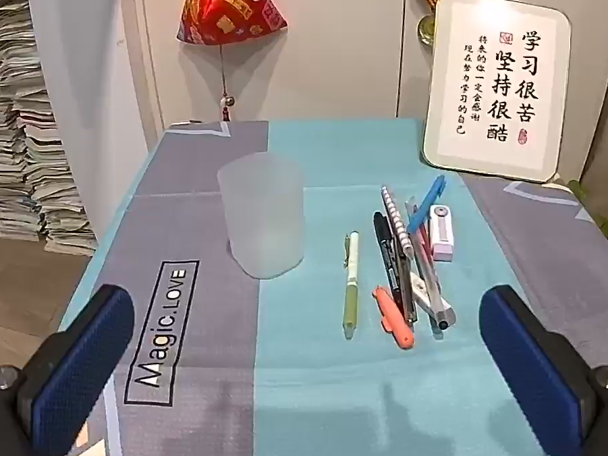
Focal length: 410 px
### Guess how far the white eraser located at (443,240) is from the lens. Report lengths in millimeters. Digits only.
397

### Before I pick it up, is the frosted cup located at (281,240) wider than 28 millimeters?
yes

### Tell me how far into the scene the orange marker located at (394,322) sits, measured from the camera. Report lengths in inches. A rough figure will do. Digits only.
13

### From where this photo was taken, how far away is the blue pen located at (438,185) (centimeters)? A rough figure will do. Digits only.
48

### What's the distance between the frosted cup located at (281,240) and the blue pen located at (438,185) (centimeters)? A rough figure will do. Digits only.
22

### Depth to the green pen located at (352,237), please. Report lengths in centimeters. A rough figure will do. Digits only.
41

